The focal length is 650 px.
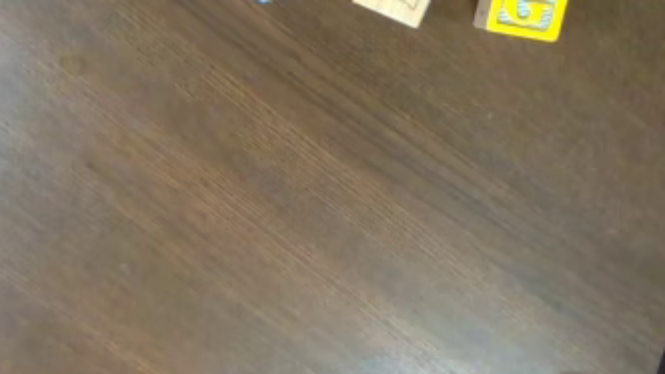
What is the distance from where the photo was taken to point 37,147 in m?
0.33

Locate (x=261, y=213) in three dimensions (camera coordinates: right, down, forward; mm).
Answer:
(-37, 13, 337)

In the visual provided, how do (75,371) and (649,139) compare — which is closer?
(649,139)

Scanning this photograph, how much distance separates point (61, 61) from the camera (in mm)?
317

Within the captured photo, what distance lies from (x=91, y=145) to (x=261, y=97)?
9.2 centimetres

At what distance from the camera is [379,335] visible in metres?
0.35

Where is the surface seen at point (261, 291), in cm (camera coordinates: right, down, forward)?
(-3.8, 5.5, 35.0)

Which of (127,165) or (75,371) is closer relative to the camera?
(127,165)

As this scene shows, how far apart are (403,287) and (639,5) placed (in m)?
0.18

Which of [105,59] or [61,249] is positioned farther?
[61,249]

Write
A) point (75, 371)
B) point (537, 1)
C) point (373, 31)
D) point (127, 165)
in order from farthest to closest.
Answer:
point (75, 371)
point (127, 165)
point (373, 31)
point (537, 1)

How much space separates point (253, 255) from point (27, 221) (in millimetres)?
123

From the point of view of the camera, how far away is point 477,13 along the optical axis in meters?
0.30

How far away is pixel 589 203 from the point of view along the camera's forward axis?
33.1cm

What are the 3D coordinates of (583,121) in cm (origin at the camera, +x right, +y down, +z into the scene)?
(12.1, -3.2, 32.0)

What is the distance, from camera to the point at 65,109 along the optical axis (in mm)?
324

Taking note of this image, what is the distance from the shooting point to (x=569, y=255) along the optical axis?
1.113ft

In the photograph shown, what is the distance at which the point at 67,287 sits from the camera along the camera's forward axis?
1.157ft

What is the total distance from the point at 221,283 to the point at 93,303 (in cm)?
7.3

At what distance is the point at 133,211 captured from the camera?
0.34 m

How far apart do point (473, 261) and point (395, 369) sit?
0.243 ft

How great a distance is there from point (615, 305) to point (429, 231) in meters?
0.10

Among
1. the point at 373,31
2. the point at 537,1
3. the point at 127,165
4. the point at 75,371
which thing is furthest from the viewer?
the point at 75,371
